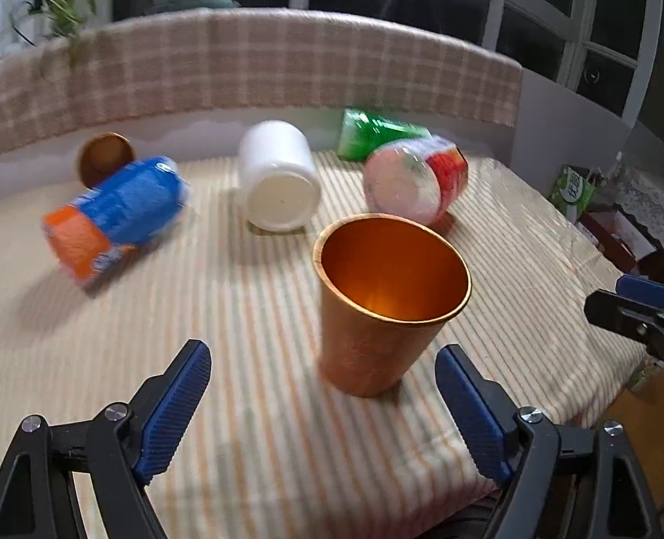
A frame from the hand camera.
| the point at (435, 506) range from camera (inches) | 5.3 |
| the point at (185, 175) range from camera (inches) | 13.6 |
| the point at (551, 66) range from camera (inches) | 50.6 |
